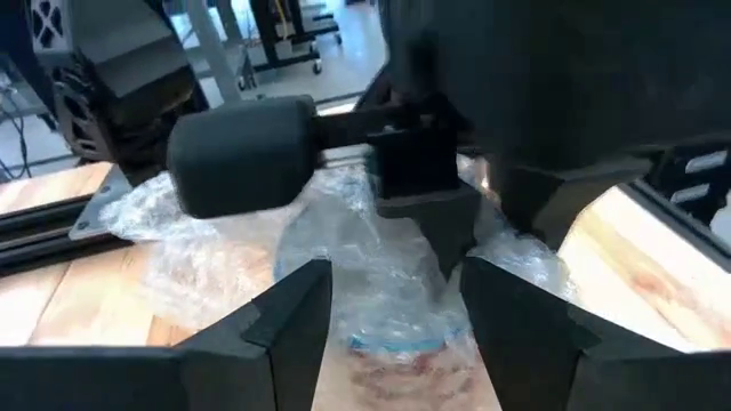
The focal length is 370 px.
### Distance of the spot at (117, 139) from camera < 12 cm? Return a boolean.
false

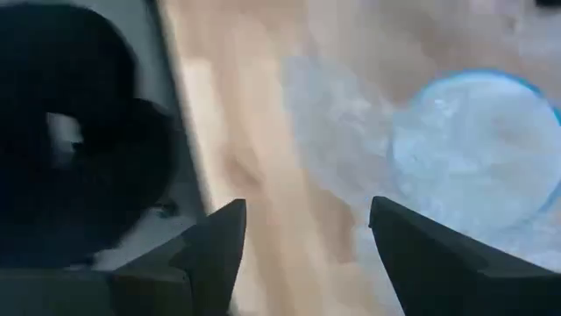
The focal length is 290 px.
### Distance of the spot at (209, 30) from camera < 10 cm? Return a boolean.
false

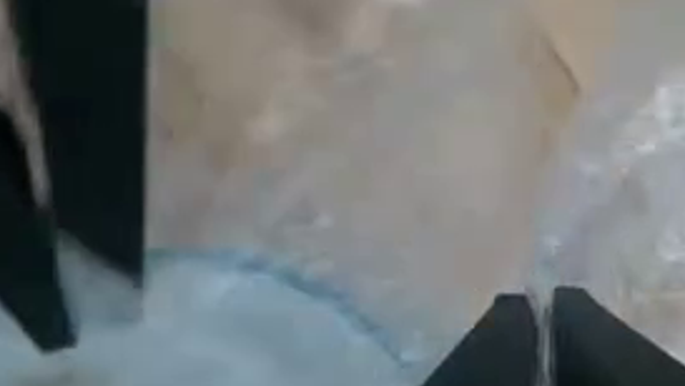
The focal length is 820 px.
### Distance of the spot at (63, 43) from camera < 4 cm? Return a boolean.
false

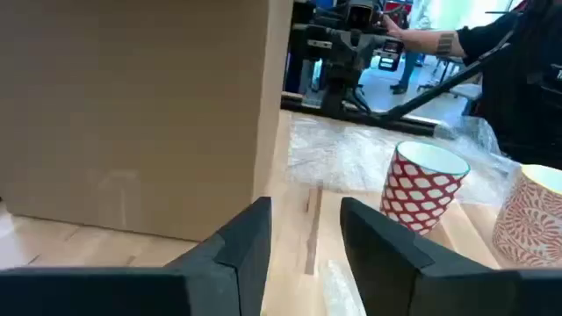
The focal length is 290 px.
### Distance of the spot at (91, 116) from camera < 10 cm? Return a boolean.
false

